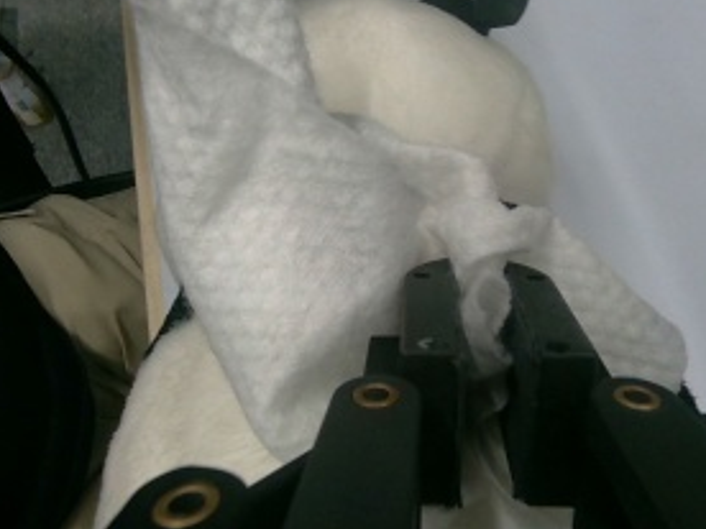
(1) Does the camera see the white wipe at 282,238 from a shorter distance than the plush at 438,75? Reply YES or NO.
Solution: YES
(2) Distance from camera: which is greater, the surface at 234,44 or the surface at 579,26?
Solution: the surface at 579,26
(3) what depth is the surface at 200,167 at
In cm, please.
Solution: around 10.5 cm
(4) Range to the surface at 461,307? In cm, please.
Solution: around 9.5 cm
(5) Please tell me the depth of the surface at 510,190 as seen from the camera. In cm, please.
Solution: around 17.4 cm
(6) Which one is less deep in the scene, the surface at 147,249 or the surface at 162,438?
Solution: the surface at 162,438
